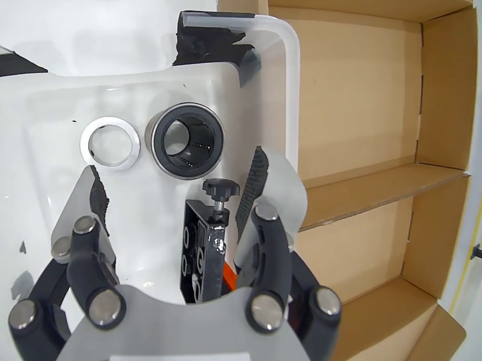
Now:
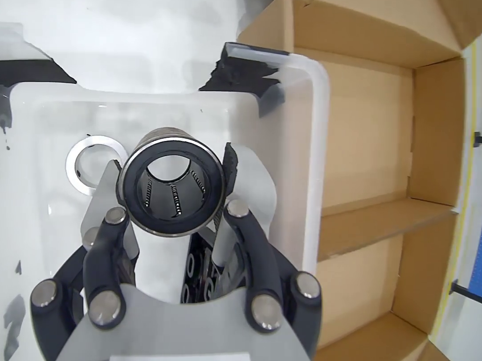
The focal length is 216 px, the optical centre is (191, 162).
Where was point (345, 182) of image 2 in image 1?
[345, 148]
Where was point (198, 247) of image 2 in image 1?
[193, 220]
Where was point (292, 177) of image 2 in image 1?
[273, 147]
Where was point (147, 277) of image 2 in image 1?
[147, 250]
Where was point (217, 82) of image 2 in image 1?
[184, 55]
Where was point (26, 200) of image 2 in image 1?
[26, 187]
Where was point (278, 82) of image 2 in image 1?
[252, 47]
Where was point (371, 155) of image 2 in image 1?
[375, 119]
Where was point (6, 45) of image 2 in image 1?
out of view
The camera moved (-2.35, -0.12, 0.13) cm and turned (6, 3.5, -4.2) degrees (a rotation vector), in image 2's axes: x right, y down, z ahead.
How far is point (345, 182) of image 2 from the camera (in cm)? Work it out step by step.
Same point in image 1: (345, 148)
Lens distortion: too large to triangulate
Depth by eye ~ 27.2 cm
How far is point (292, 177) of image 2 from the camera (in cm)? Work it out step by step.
Same point in image 1: (273, 147)
Lens distortion: small
Without the rotation = (273, 147) rotated by (-6, -3.5, 4.2) degrees = (258, 175)
Parallax in x = 258 - 292 = -34 px
Pixels from centre = 258 - 191 = 67 px
Depth = (focal length * move right - pixels from centre * move ahead) / parallax = (216 * (-2.35) - 67 * 0.13) / (-34) = (-507.6 - 8.71) / (-34) = -516.31 / (-34) = 15.2 cm
